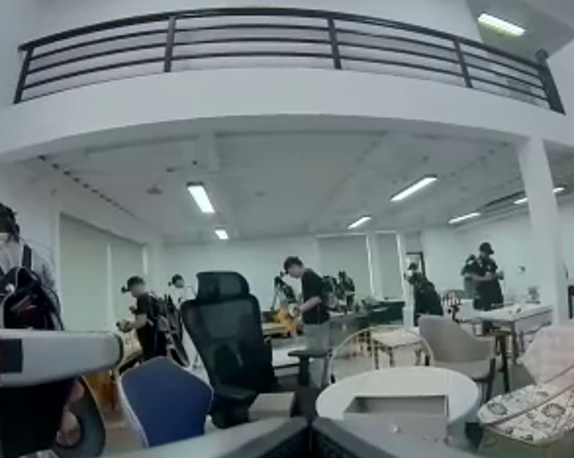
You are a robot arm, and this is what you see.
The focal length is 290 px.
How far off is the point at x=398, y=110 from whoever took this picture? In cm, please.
248 cm
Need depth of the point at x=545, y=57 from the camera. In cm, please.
313 cm
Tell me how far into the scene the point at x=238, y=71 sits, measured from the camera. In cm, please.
233 cm
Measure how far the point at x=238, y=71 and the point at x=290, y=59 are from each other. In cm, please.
67 cm
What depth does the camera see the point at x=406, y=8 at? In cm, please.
315 cm
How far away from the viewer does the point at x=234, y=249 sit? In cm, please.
603 cm
